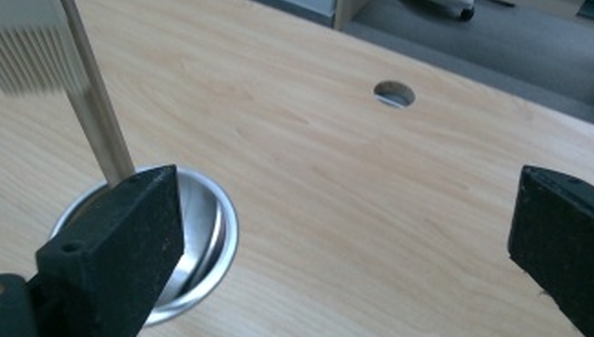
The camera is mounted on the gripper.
Q: Give the depth of the point at column 217, row 301 relative to the camera. Measure in metres. No need to be exact.
A: 0.30 m.
Q: distance the point at column 403, row 319 and the point at column 239, row 306
Measure in metres. No need to be exact.
A: 0.12 m.
Q: How far away from the viewer does the point at column 520, row 64 sit in metres? No need to be exact.
A: 1.60 m.
